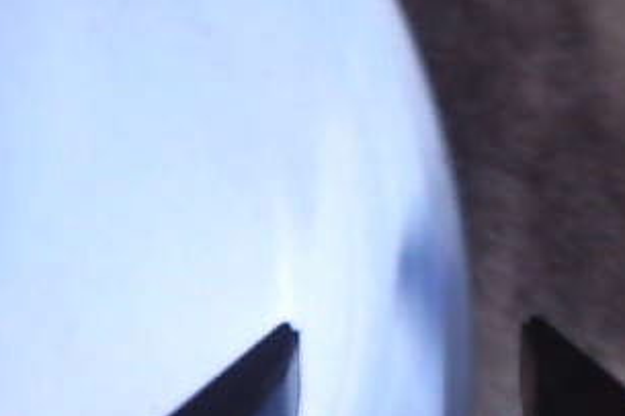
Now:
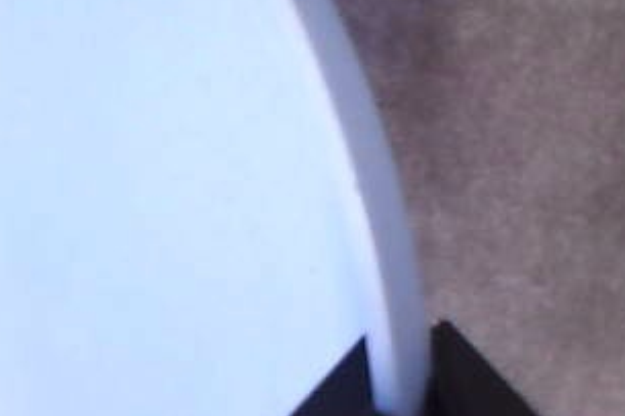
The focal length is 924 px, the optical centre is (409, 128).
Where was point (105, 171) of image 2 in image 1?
out of view
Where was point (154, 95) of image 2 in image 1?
out of view
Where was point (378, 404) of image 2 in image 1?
on the gripper
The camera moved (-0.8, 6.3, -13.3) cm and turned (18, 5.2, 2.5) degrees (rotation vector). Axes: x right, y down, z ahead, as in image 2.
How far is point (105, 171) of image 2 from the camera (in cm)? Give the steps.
Match in image 1: out of view, so can't triangulate
Depth ≈ 16.9 cm
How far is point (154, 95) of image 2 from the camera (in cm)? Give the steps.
Match in image 1: out of view, so can't triangulate
Depth ≈ 15.3 cm
